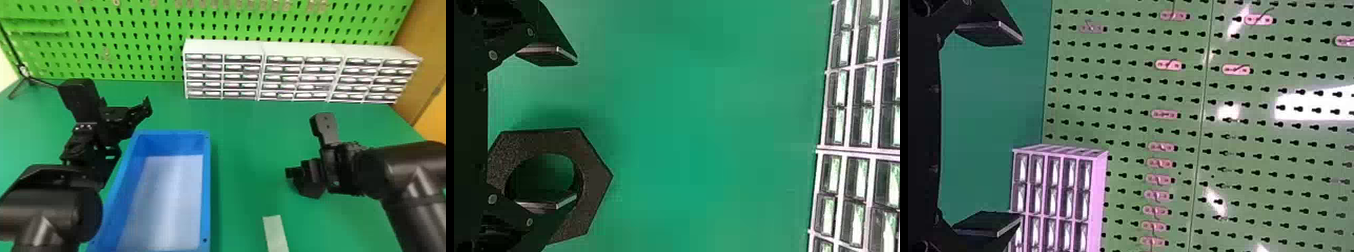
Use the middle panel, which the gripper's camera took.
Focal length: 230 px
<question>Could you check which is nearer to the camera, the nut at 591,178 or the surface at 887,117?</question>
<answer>nut at 591,178</answer>
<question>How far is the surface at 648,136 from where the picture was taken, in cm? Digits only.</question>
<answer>25.5</answer>
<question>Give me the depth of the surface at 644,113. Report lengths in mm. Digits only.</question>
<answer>253</answer>
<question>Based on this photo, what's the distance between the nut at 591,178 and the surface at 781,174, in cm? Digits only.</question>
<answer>33.4</answer>
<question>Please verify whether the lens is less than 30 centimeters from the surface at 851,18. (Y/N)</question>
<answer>N</answer>
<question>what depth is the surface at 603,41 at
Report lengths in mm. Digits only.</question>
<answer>229</answer>
